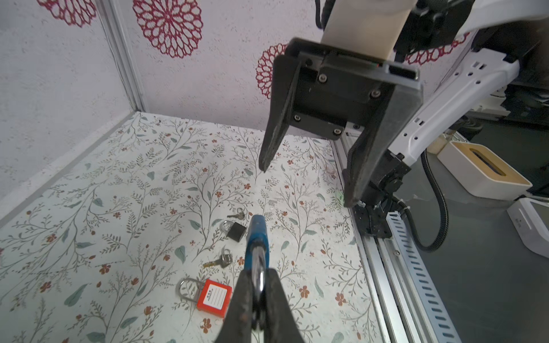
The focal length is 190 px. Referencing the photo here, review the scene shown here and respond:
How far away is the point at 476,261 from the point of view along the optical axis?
40.9 centimetres

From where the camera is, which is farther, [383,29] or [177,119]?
[177,119]

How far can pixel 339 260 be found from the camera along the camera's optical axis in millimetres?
383

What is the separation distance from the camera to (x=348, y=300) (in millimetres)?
336

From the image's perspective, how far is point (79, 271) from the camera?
33.0 centimetres

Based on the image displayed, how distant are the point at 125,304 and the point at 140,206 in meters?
0.185

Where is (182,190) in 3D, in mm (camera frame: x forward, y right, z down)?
(472, -185, 47)

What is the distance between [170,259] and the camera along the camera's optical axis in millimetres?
357

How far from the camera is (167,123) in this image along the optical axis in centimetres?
66.6

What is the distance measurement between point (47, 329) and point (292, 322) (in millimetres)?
414

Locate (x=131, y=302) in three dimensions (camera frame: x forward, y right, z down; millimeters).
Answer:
(307, -201, 198)

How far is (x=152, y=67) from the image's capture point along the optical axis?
66.7 cm

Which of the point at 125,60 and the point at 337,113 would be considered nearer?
the point at 337,113

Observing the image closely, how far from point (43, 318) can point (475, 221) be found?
2.925 ft

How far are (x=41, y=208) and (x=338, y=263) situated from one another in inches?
24.48

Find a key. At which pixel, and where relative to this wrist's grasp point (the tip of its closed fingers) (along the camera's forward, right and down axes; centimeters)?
[218,261], offset (26.7, -7.4, 11.1)

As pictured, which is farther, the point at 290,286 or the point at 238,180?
the point at 238,180

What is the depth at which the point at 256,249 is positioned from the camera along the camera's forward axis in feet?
0.336
